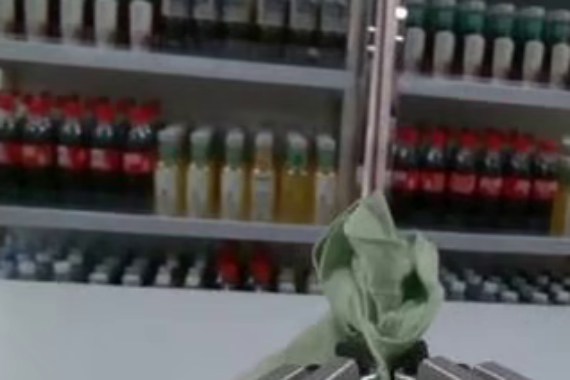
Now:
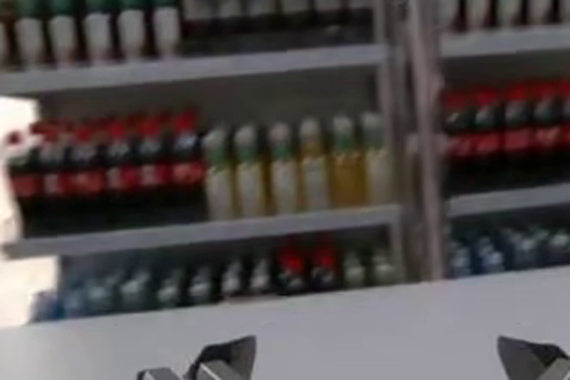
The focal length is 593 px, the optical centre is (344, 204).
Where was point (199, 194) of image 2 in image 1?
[147, 186]
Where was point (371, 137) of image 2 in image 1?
[323, 158]
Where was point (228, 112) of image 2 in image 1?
[189, 111]
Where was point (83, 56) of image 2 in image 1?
[53, 32]
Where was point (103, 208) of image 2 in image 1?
[46, 184]
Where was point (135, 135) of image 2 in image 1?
[92, 117]
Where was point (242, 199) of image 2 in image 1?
[189, 198]
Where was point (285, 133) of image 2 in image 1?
[241, 141]
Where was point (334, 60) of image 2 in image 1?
[299, 78]
